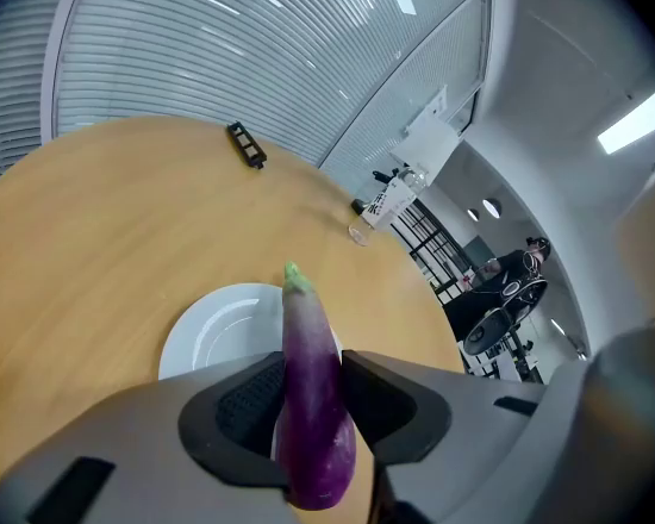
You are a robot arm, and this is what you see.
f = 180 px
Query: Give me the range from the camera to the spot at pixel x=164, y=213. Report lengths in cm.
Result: 14.7
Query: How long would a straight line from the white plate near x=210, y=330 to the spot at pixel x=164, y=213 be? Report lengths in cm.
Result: 14.1
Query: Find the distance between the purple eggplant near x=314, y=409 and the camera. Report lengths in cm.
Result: 7.9
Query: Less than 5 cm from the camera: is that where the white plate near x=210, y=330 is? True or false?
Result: False.
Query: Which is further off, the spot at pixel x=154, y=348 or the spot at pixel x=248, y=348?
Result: spot at pixel x=248, y=348
